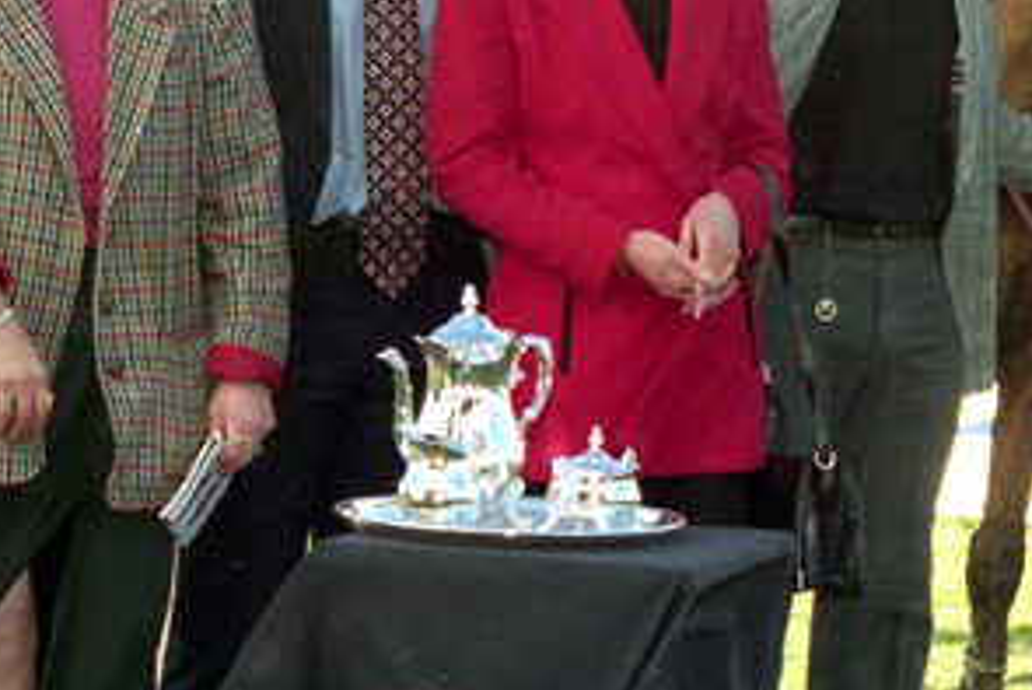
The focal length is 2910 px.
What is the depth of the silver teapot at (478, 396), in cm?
391.0
